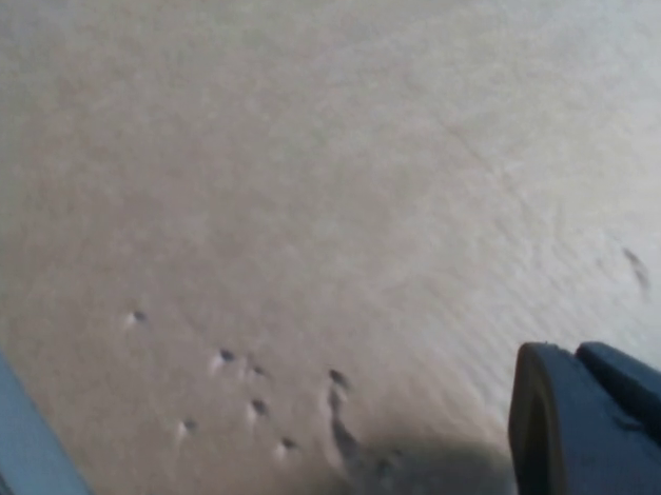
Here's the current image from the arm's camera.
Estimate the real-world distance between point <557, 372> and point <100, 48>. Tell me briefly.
About 12.2 cm apart.
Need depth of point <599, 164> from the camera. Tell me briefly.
18.3 cm from the camera.
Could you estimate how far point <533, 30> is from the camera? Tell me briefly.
Depth: 21.0 cm.
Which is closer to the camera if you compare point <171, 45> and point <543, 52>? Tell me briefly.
Should be point <171, 45>.
